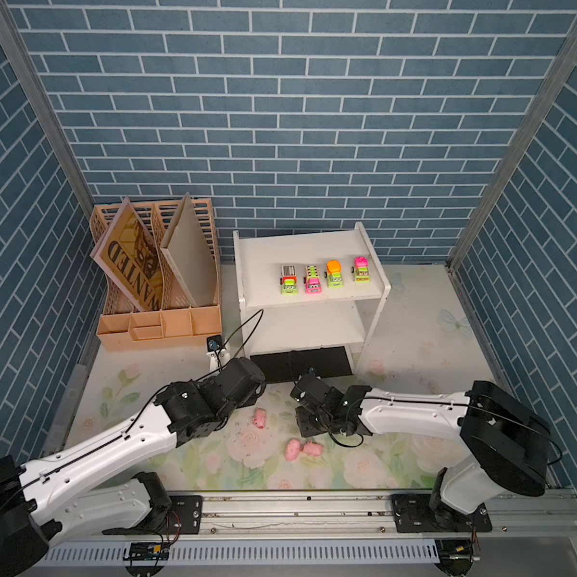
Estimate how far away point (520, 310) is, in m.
0.95
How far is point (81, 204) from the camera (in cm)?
104.3
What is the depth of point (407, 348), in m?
1.03
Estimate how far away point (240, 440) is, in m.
0.86
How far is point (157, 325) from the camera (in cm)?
98.9
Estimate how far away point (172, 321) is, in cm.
99.3
